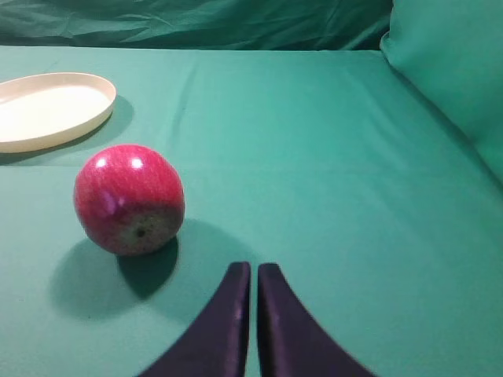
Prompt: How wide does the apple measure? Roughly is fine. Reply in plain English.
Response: The real-world width of the apple is close to 76 millimeters.

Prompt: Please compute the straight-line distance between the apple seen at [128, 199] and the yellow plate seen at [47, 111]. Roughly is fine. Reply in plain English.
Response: Taking depth into account, the apple and the yellow plate are 315 millimeters apart.

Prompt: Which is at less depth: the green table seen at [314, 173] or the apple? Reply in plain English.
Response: In the depth comparison of the green table and the apple, the closer one is the apple.

